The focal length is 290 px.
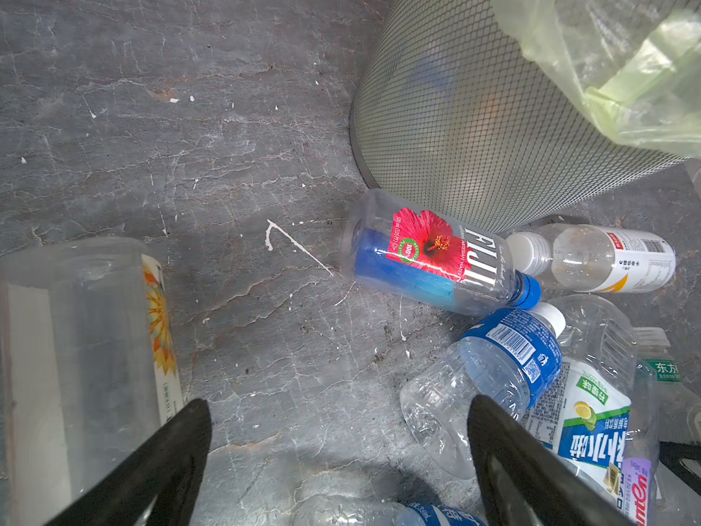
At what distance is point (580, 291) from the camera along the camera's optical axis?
1.038 ft

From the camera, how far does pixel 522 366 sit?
0.702 feet

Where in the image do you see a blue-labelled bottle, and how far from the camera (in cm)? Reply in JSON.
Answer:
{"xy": [494, 378], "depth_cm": 20.7}

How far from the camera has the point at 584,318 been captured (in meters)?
0.264

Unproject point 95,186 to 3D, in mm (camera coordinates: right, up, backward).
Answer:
(-184, 52, -204)

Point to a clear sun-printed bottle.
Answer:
(80, 364)

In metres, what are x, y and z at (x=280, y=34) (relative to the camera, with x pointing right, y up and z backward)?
(-0.074, 0.225, -0.299)

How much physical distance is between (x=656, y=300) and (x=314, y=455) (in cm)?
46.7

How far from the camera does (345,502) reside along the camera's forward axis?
0.676 feet

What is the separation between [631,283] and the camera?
1.005 feet

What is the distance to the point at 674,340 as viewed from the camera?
38.6cm

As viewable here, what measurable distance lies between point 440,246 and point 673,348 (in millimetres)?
389

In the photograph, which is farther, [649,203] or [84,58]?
[649,203]

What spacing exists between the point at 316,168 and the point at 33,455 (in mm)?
258

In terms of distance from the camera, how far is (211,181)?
0.234 metres

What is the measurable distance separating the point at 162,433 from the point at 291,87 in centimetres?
29.3

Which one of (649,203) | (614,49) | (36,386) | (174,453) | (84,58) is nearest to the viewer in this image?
(174,453)

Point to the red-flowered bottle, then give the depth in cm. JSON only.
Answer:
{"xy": [435, 260], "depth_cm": 20.9}

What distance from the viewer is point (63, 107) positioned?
209 millimetres

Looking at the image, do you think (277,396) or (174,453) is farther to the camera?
(277,396)
